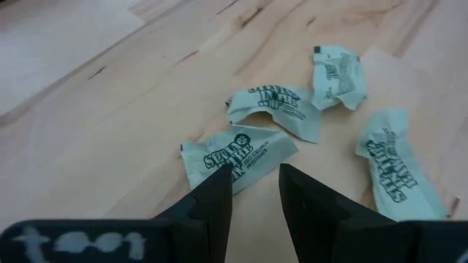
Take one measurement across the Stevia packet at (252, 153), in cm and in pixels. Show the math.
True span ≈ 5.7 cm
Endpoints: (186, 175), (291, 141)
Apparent span = √((291 - 186)² + (175 - 141)²) = 110 px
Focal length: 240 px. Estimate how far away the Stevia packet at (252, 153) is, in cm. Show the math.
Distance = focal length · true span / apparent span = 240 · 5.7 / 110 = 12.4 cm
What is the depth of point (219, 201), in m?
0.07
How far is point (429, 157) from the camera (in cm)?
12.9
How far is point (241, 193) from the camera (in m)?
0.12
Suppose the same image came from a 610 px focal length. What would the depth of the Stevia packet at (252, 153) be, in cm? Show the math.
Distance = focal length · true span / apparent span = 610 · 5.7 / 110 = 31.6 cm
